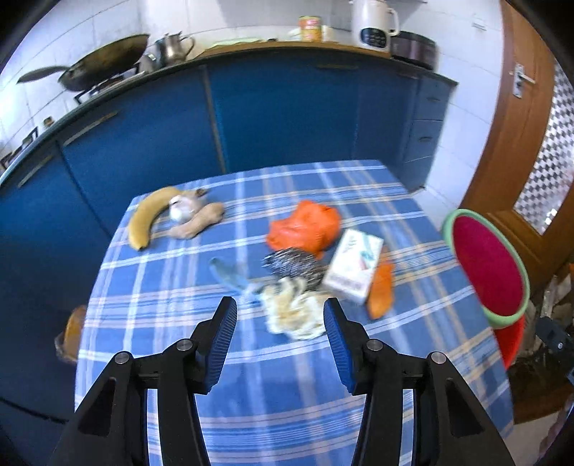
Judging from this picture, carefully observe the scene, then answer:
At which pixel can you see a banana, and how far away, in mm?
(147, 214), 316 mm

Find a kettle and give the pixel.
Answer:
(375, 25)

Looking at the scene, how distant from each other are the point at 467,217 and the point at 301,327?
41.8 centimetres

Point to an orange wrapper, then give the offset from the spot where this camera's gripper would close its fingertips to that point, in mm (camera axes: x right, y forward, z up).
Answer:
(381,290), offset (99, 73, -11)

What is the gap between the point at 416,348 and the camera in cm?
18.5

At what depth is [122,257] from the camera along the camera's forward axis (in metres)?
0.288

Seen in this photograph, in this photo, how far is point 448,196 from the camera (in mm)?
1098

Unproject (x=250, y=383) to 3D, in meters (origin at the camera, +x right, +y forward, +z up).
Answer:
(-0.030, 0.177, -0.130)

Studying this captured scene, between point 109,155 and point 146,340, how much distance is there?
0.426 metres

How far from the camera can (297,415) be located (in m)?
0.155

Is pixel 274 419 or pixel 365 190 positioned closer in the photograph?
pixel 274 419

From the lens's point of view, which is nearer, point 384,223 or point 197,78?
point 384,223

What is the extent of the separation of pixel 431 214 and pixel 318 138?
2.994 feet

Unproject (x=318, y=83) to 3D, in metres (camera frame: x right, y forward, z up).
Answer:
(0.098, 0.487, 0.446)

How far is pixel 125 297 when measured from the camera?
241 millimetres

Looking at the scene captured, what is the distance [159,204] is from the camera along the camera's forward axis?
0.337 m

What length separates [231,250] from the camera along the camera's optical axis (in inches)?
11.28

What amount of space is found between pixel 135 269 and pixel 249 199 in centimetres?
21.1

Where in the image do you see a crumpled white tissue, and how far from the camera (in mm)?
(292,314), 185 mm

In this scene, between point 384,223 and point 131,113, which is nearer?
point 384,223

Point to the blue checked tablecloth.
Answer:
(250, 376)

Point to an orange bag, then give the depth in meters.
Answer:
(305, 225), 0.251 meters

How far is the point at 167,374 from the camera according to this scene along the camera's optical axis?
0.058m
